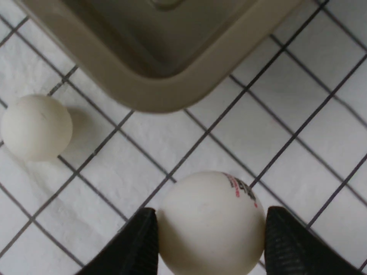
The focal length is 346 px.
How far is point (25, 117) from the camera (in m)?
0.20
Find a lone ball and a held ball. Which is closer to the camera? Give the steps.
Lone ball: pixel (36, 127), depth ≈ 20.4 cm
Held ball: pixel (211, 225), depth ≈ 10.8 cm
Compare the depths: 10.8 < 20.4
Closer: held ball
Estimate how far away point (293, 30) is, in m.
0.26
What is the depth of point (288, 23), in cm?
25.6
